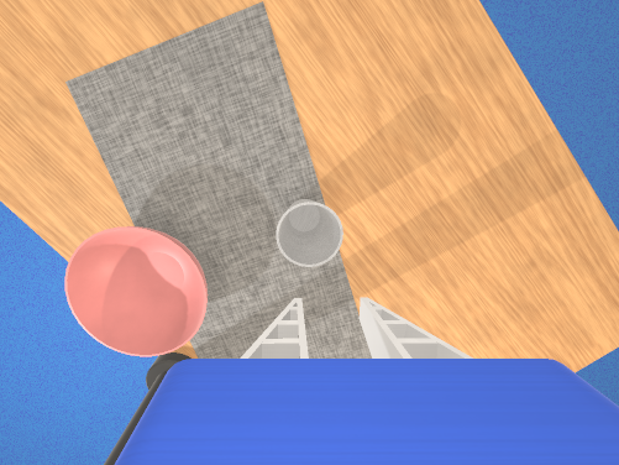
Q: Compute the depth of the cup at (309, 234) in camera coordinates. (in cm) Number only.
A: 40.5
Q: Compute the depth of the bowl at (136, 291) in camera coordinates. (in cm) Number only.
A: 42.0
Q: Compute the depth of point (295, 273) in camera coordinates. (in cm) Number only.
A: 43.9
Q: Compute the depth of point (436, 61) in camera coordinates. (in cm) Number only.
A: 38.3
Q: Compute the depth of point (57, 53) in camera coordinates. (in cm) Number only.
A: 34.3
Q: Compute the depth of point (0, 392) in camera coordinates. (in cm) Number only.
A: 131.3
